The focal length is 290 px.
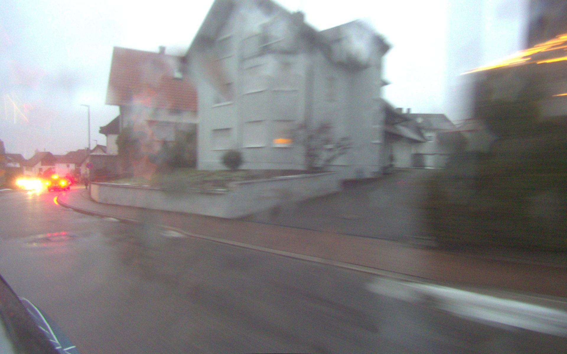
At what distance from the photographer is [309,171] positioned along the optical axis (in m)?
12.4

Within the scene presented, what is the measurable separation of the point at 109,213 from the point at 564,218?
1300 cm

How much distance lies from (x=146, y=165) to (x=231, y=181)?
13134 mm

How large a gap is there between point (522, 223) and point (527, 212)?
17 cm

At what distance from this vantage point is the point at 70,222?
9.61m

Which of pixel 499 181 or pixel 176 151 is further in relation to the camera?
pixel 176 151

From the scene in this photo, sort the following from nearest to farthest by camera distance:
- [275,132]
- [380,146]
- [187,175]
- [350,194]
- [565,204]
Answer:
[565,204]
[350,194]
[187,175]
[275,132]
[380,146]

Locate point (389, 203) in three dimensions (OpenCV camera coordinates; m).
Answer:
(3.65, 0.89, 9.71)

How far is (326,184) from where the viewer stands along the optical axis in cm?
1274

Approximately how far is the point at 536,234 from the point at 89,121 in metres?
32.3

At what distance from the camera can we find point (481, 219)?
4.78 meters

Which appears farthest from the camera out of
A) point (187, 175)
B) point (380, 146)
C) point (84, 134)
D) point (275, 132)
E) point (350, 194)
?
point (84, 134)

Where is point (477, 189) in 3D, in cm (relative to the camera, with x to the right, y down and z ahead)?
(328, 22, 487)

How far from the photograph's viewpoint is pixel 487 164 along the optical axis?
4852 mm

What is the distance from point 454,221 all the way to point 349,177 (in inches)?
469

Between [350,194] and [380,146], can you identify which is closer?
[350,194]

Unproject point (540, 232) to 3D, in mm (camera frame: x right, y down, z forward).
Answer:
(3834, 812, 4319)

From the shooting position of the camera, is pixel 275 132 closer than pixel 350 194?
No

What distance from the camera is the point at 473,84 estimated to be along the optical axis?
16.5 feet

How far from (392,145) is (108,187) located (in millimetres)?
19888

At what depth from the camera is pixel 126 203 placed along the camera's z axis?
14372mm

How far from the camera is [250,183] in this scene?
9997 mm

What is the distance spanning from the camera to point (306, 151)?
14.0 m
